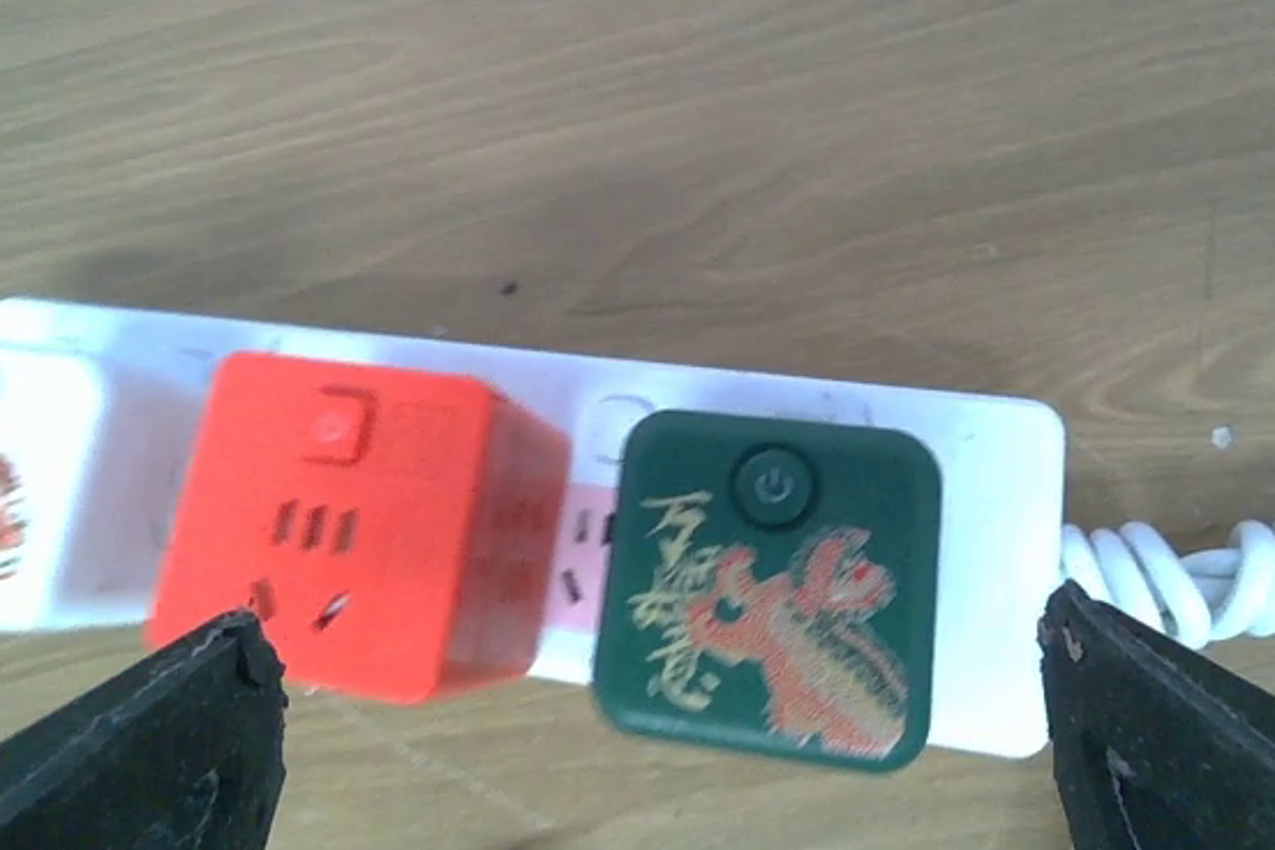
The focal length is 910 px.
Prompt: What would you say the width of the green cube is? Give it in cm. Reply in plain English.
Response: Looks like 5.4 centimeters.

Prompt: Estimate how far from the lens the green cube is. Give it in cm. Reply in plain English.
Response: About 15.0 centimeters.

